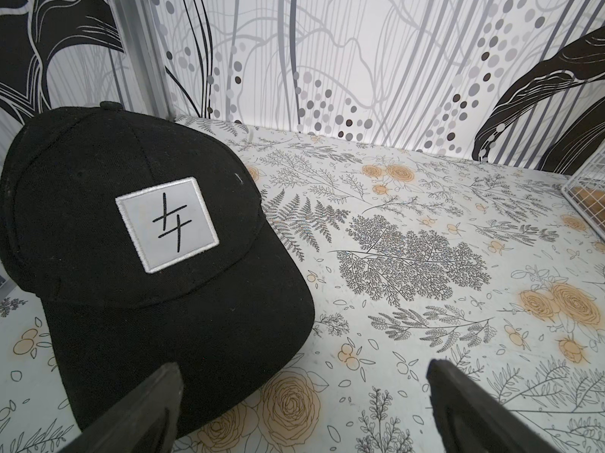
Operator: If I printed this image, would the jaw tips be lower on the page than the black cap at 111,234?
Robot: Yes.
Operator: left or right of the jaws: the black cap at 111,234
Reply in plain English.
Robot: Relative to my fingers, the black cap at 111,234 is on my left.
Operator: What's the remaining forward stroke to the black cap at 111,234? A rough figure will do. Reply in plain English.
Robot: Along the gripper's pointing direction, the black cap at 111,234 lies ahead of the fingertips by 0.08 m.
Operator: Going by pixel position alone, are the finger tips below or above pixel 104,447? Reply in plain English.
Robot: The finger tips appear above pixel 104,447 in the image.
